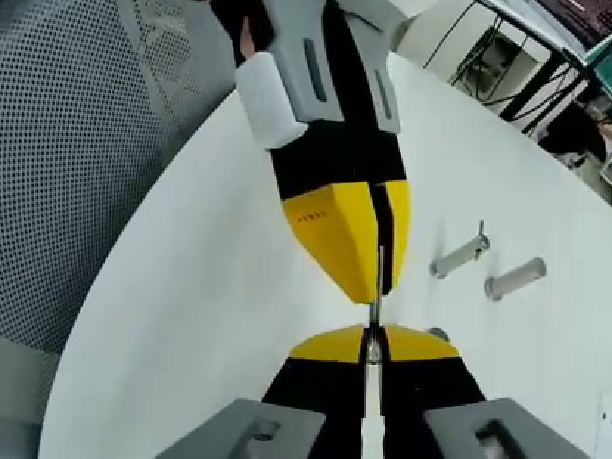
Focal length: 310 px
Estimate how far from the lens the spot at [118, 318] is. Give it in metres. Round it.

0.18

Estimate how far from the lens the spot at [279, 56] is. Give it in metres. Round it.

0.09

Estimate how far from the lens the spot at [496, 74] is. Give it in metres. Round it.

1.85

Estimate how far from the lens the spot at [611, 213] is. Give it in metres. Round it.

0.46

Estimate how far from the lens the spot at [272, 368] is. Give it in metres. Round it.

0.20

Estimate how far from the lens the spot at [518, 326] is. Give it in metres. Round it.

0.26

